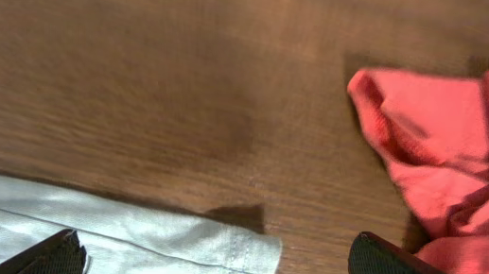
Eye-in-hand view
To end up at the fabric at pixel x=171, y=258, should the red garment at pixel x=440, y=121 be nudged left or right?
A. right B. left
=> B
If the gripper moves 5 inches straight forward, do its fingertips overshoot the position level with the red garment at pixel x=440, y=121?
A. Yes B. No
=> A
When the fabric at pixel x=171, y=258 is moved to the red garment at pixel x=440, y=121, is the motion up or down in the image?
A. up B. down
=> A
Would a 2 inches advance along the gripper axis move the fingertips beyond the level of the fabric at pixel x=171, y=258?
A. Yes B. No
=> A
